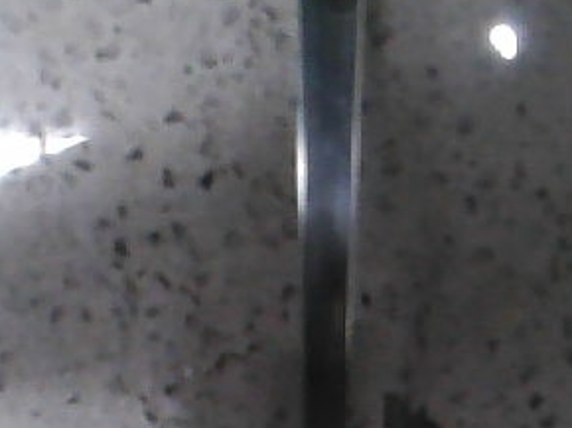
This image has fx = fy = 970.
1. Tell me the distance from the viewpoint to pixel (x=71, y=16). Measure in centimetres.
About 11.6 centimeters.
2. What depth would a depth sensor at the camera report for pixel (x=357, y=344) in centimetres?
About 13.1 centimeters.
3. So how far is pixel (x=71, y=16) from pixel (x=286, y=141) in centimetres?
About 3.0 centimeters.
